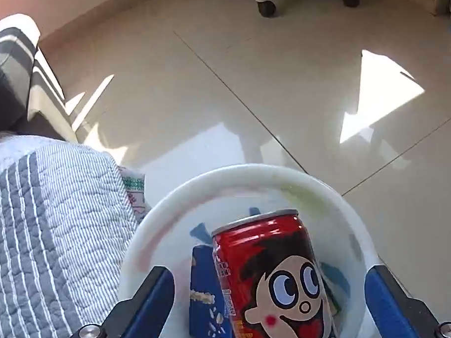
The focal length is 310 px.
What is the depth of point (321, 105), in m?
0.700
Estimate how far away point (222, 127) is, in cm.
69.2
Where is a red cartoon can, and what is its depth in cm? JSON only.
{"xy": [267, 267], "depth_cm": 12.1}
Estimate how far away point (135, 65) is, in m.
0.880
